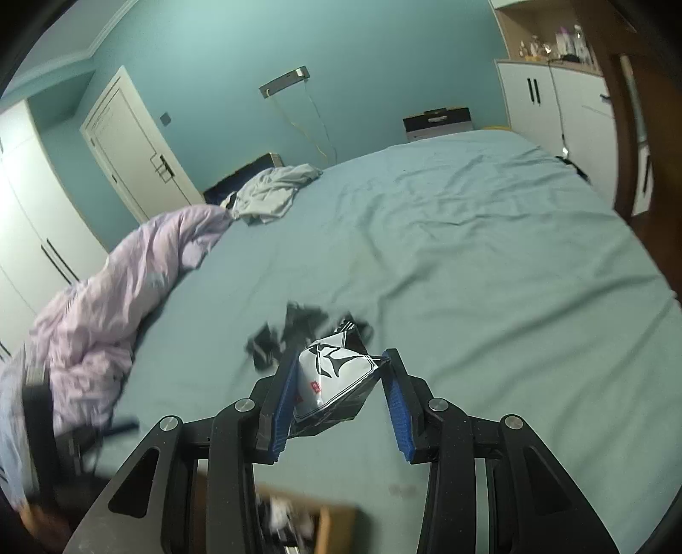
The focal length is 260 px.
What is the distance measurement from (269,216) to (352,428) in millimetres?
621

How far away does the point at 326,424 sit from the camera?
0.102 metres

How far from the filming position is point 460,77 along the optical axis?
1.079m

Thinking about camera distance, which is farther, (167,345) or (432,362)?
(167,345)

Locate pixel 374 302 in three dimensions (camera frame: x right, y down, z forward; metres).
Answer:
(0.045, 0.018, 0.348)

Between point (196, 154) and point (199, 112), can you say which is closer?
point (199, 112)

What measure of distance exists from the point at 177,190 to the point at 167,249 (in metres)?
1.655

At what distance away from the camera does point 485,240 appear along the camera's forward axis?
0.343m

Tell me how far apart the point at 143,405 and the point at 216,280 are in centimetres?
34.8

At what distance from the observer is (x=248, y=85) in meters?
1.258

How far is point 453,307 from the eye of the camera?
297 millimetres

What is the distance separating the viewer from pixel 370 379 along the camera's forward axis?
0.102m

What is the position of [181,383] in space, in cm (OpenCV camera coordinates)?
(-28.5, 16.9, 38.6)

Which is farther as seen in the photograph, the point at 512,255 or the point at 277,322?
the point at 277,322

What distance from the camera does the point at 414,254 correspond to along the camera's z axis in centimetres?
37.7

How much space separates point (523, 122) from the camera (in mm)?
1048

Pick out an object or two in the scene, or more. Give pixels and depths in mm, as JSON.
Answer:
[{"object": "teal bed", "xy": [469, 264], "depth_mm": 327}, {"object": "silver-and-black snack packet", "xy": [333, 379], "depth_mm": 104}]

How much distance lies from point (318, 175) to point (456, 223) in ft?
1.892
